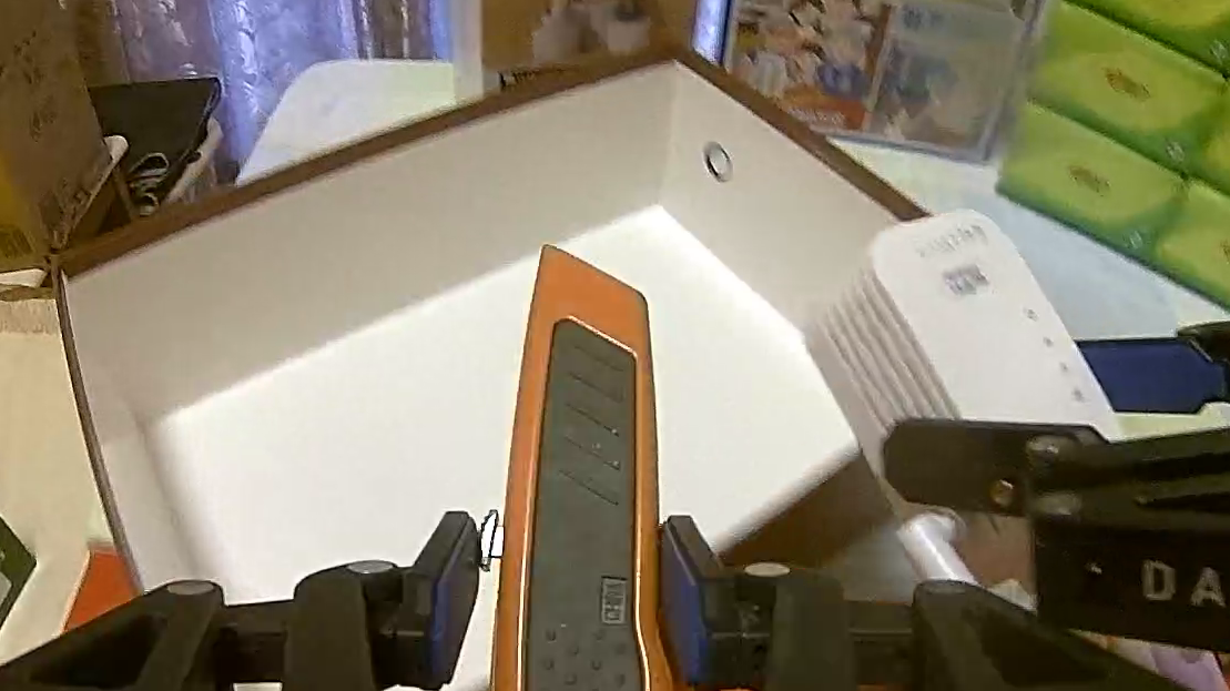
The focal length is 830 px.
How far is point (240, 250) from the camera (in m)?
0.356
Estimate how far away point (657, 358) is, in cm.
42.9
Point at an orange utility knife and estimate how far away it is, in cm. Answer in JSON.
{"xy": [582, 681], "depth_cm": 12.5}
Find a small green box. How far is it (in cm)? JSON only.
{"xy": [1125, 85], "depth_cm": 43.7}
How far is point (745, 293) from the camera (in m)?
0.467
